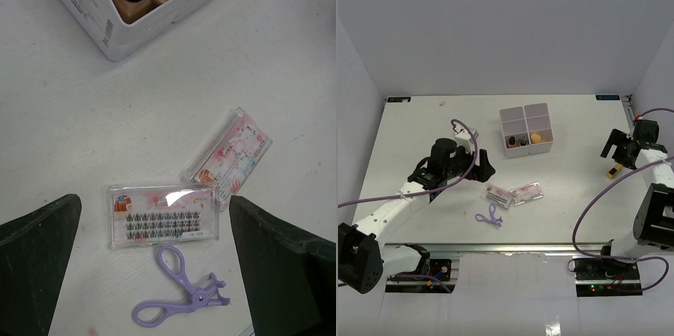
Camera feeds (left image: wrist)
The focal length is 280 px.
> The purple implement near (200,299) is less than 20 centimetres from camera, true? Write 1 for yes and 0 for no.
0
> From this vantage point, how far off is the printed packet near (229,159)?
32.4 centimetres
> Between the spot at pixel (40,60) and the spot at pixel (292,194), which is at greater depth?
the spot at pixel (292,194)
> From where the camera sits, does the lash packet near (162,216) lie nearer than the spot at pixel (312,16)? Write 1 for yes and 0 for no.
1
